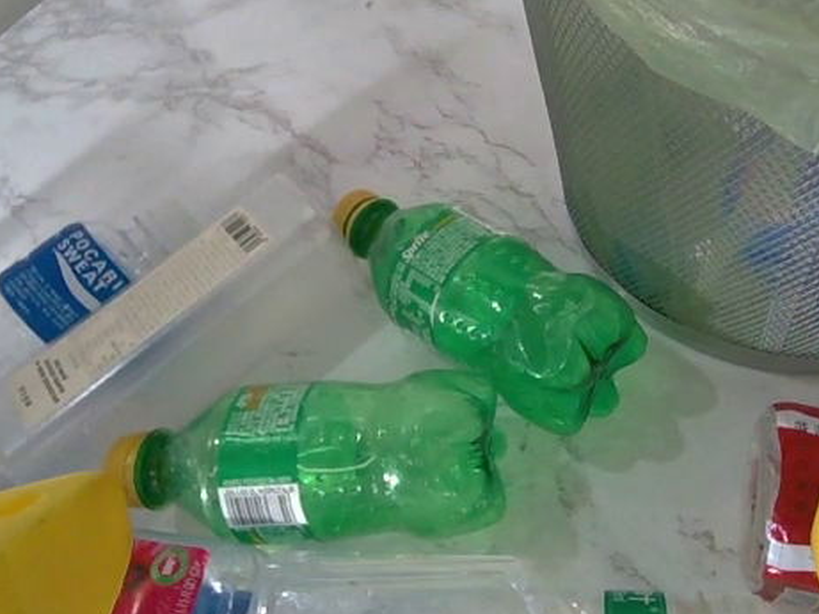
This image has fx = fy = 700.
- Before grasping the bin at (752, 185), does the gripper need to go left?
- No.
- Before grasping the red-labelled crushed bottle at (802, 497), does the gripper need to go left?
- No.
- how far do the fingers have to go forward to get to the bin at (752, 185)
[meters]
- Roughly 0.12 m.
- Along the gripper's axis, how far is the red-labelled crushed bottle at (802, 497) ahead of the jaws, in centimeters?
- Roughly 9 cm.
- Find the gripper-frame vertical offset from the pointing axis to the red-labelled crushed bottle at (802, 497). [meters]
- 0.09 m down.
